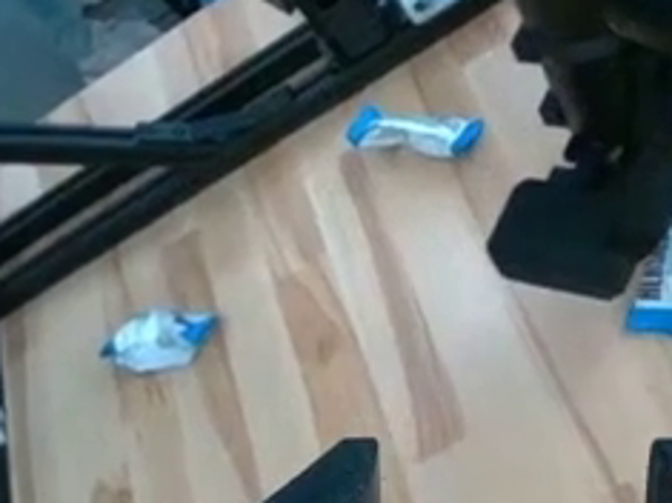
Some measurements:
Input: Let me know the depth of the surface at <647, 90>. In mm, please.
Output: 372 mm
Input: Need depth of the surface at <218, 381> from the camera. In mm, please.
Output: 614 mm
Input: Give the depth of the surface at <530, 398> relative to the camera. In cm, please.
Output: 49.3 cm
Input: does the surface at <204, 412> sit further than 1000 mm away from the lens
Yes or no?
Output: no
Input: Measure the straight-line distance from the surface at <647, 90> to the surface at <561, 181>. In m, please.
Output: 0.052 m
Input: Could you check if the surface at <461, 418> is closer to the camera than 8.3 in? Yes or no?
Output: no
